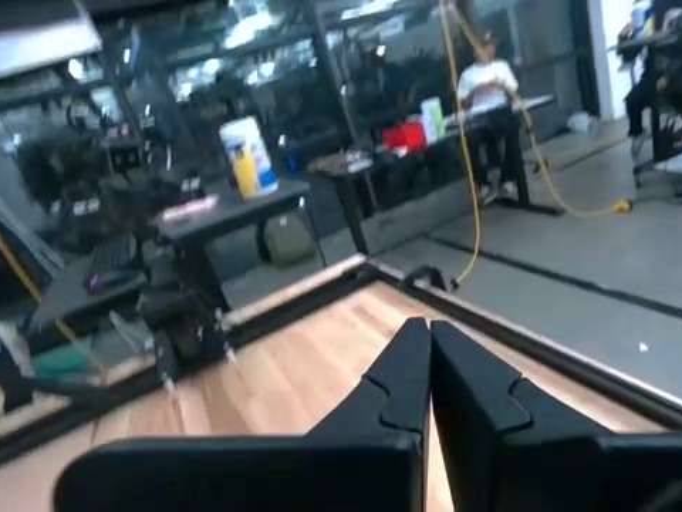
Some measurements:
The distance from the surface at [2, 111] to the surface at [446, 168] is 3.6 m.
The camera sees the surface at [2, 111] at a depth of 3.4 m.
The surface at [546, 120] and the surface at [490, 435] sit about 5.5 m from each other.
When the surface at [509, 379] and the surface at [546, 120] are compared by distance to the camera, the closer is the surface at [509, 379].
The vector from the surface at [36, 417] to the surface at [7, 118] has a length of 3.4 m.
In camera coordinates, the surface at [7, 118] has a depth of 3.4 m.
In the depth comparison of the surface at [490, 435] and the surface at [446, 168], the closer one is the surface at [490, 435].
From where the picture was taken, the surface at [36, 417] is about 0.8 m away.
